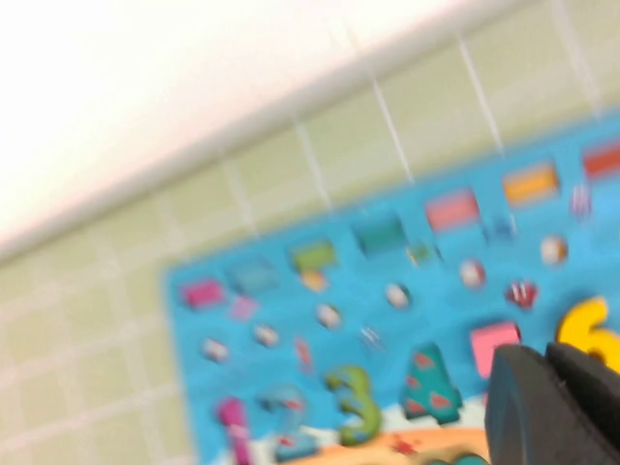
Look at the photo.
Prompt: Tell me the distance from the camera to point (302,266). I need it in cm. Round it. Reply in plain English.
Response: Point (302,266) sits 34 centimeters from the camera.

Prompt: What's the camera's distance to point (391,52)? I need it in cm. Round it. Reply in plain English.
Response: Looking through the camera, point (391,52) is about 33 centimeters away.

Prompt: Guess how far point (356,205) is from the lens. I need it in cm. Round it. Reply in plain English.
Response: Looking through the camera, point (356,205) is about 33 centimeters away.

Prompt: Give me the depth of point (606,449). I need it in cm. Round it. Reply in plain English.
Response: The z-distance from the camera to point (606,449) is 8 centimeters.

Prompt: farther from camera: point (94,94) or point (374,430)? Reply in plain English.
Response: Comparing how far point (94,94) and point (374,430) are from the camera, the farther is point (94,94).

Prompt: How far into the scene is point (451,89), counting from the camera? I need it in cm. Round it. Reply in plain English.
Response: The image puts point (451,89) at a depth of 32 centimeters.

